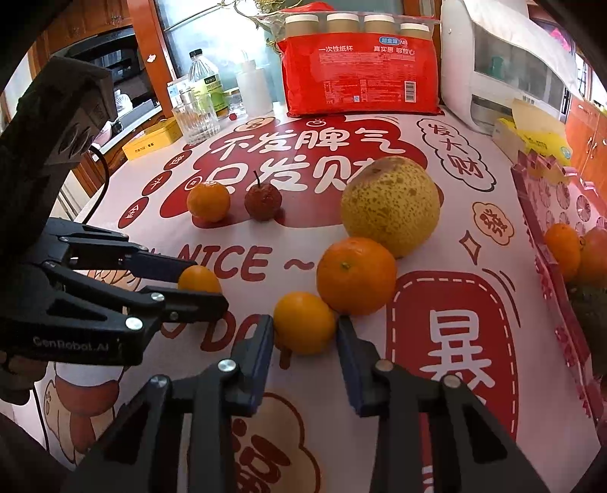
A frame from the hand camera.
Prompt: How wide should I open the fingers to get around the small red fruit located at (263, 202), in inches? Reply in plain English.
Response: In reality, the small red fruit located at (263, 202) is 1.2 inches wide.

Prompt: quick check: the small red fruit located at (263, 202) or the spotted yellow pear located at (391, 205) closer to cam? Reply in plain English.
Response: Between the small red fruit located at (263, 202) and the spotted yellow pear located at (391, 205), the one more in the foreground is the spotted yellow pear.

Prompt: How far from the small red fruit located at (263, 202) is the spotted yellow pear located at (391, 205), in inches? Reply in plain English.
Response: Measured in 3D, the distance from the spotted yellow pear located at (391, 205) to the small red fruit located at (263, 202) is 4.2 inches.

